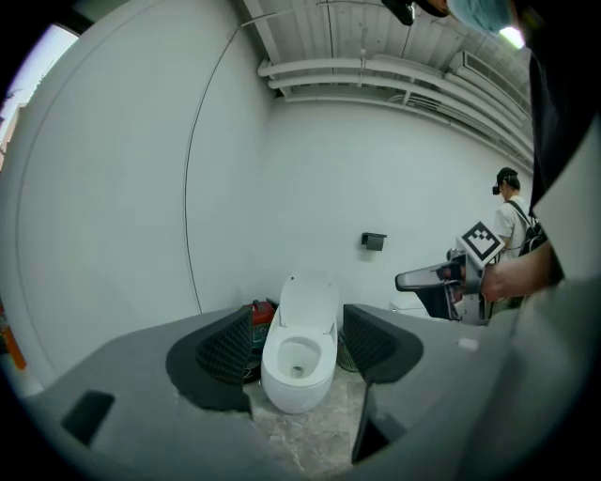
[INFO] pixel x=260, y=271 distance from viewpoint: 4.4 ft.
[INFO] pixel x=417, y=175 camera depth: 3.5 ft.
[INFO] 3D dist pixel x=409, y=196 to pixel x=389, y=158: 1.4 ft.
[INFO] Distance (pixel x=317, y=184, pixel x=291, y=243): 2.0 ft.
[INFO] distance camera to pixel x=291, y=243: 4.2 ft.
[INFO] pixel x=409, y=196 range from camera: 3.6 ft.
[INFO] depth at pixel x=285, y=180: 4.3 ft.
